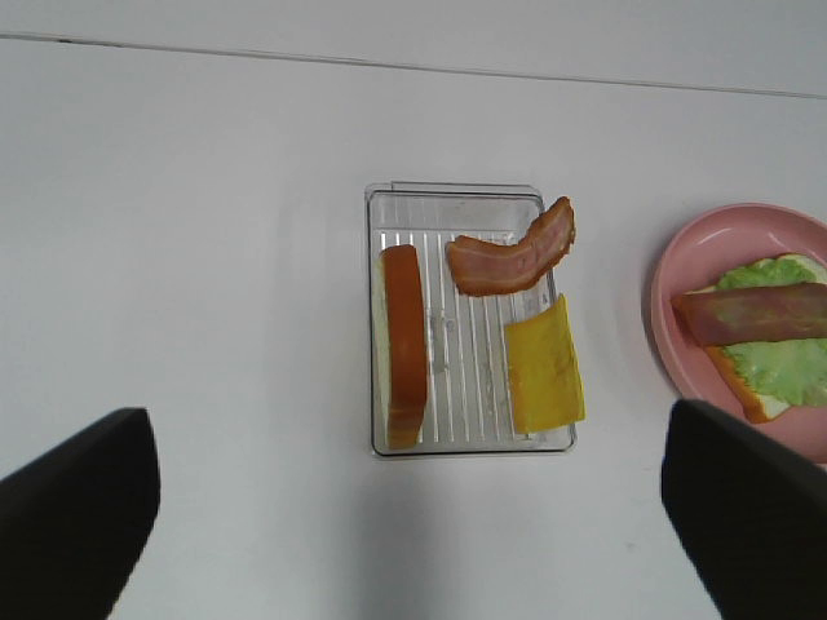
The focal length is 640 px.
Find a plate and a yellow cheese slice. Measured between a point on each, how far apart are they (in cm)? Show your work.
Plate: at (733, 235), depth ≈ 53.5 cm
Yellow cheese slice: at (544, 375), depth ≈ 44.3 cm
Offset in the image plane ≈ 20.3 cm
Depth offset = 53.5 - 44.3 = 9.2 cm
Distance = √(offset in the image plane² + depth offset²) = √(20.3² + 9.2²) = 22.3 cm
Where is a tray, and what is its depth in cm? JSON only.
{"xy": [469, 419], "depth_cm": 45.7}
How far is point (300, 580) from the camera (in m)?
0.404
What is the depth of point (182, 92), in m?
0.525
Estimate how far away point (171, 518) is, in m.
0.407
